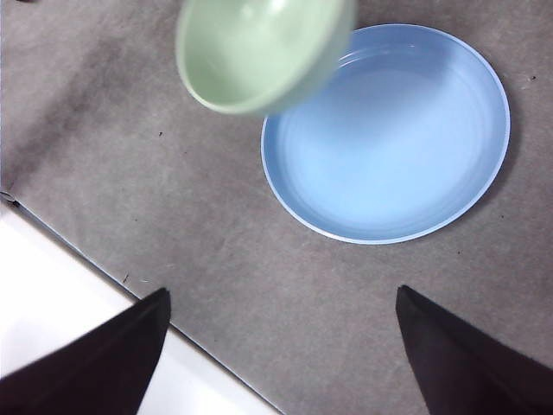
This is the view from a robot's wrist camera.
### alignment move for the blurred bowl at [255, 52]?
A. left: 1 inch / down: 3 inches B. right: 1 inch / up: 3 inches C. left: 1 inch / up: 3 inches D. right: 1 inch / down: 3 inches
C

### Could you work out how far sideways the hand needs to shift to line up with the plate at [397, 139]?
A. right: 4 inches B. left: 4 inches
A

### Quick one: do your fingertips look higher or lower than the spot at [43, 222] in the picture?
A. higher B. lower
B

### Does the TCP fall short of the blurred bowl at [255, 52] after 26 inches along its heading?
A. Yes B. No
B

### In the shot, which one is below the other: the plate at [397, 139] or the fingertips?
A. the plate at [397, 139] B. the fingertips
B

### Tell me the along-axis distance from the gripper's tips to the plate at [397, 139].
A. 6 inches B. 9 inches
B

